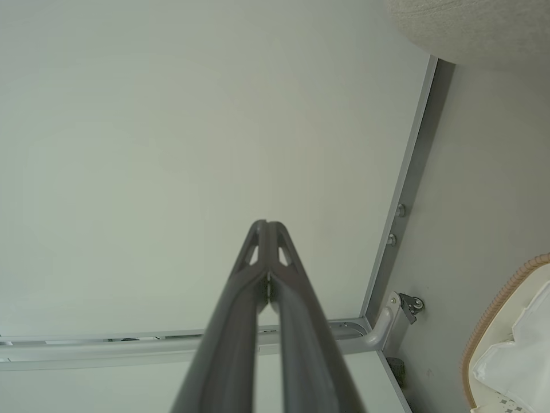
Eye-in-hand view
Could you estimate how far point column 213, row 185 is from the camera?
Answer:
0.69 meters
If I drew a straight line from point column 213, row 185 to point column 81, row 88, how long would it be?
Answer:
0.35 meters
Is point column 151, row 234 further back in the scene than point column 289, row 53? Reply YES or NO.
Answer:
YES
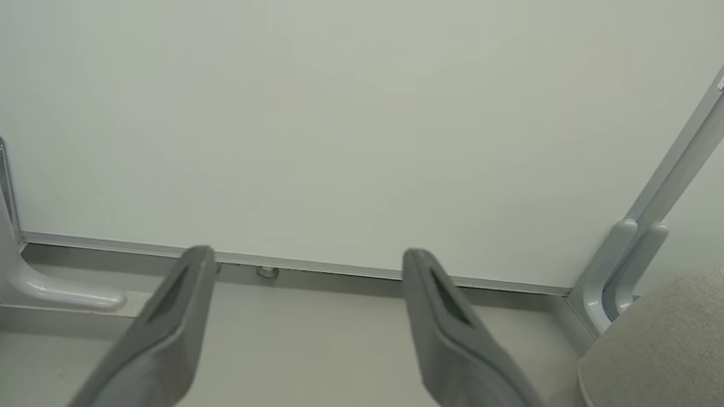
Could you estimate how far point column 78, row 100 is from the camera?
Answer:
0.56 meters
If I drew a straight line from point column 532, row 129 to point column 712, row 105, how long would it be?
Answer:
0.29 meters
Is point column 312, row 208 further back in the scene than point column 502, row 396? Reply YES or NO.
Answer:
YES
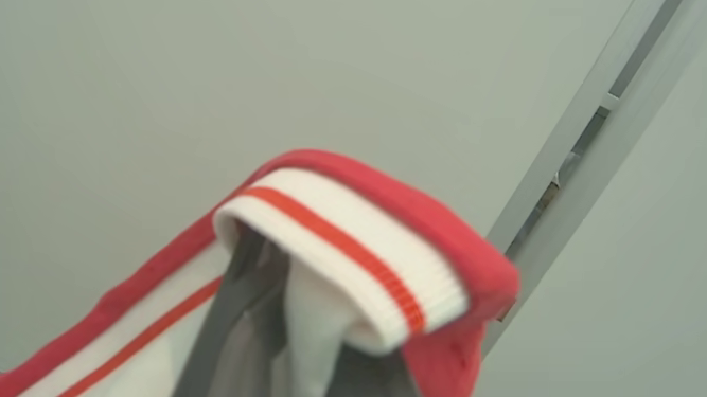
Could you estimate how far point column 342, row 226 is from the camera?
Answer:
0.09 meters
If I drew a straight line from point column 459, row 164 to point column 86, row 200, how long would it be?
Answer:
0.46 meters
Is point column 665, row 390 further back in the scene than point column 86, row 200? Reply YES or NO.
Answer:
YES
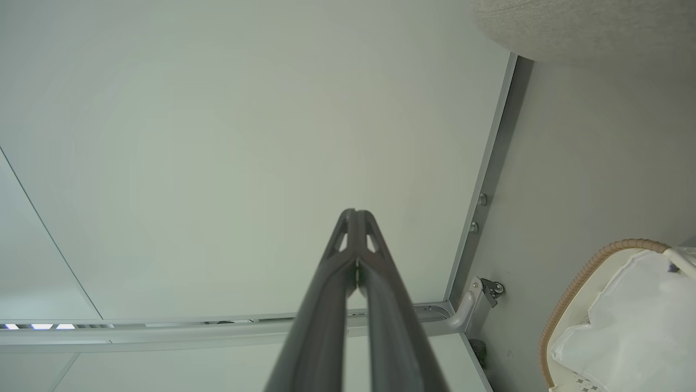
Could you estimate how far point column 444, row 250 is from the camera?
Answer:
0.86 meters
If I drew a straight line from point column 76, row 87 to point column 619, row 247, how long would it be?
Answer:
1.00 meters
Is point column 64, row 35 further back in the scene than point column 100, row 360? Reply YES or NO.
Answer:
NO
